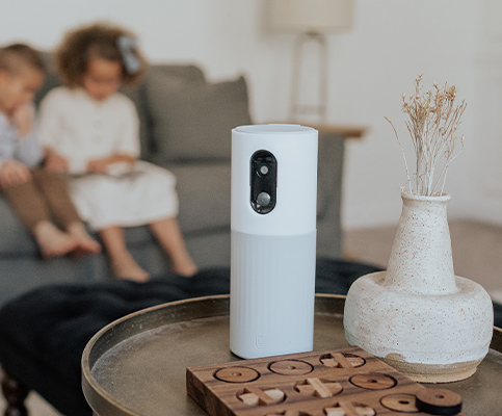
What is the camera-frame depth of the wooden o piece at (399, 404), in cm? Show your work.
Opposite edges: (379, 402), (416, 402)
Physical span across the view ≈ 3.9 cm
Span in the image = 416 − 379 = 37 px
Focal length ≈ 720 px
Distance = focal length × physical span / span in the image = 720 × 3.9 / 37 = 75.9 cm
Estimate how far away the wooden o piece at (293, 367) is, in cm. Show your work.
Opposite edges: (267, 367), (313, 367)
Physical span across the view ≈ 5.5 cm
Span in the image = 313 − 267 = 46 px
Distance = focal length × physical span / span in the image = 720 × 5.5 / 46 = 86.1 cm
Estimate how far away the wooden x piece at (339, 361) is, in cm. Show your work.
Opposite edges: (319, 359), (365, 360)
Physical span across the view ≈ 5.7 cm
Span in the image = √((365 − 319)² + (360 − 359)²) = 46 px
Distance = focal length × physical span / span in the image = 720 × 5.7 / 46 = 89.2 cm
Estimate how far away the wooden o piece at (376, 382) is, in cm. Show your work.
Opposite edges: (349, 381), (397, 381)
Physical span across the view ≈ 5.5 cm
Span in the image = 397 − 349 = 48 px
Distance = focal length × physical span / span in the image = 720 × 5.5 / 48 = 82.5 cm
